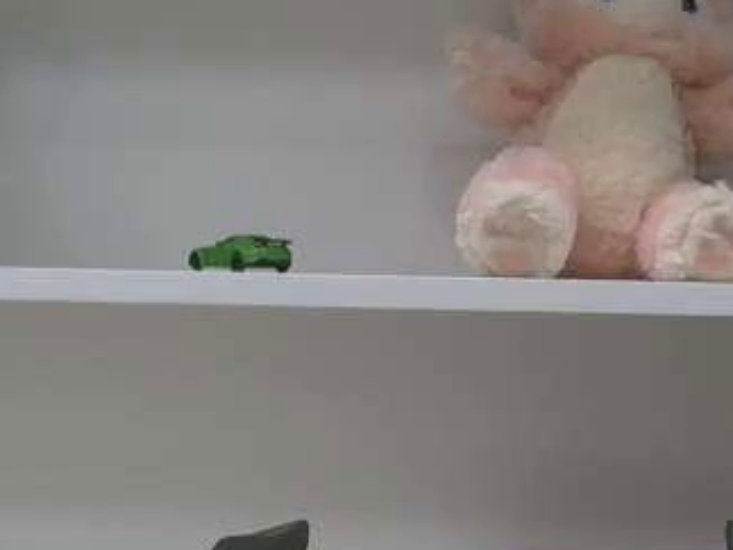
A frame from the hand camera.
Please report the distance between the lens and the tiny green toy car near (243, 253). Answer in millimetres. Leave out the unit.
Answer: 596
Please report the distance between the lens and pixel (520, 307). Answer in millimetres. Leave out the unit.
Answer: 487
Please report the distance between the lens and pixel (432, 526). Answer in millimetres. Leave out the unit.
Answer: 736
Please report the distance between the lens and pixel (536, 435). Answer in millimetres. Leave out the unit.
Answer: 725
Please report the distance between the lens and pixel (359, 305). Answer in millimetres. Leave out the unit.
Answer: 498
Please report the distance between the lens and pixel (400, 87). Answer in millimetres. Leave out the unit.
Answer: 739
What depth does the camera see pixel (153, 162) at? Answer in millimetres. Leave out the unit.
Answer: 763
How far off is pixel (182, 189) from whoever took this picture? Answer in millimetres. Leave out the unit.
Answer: 761
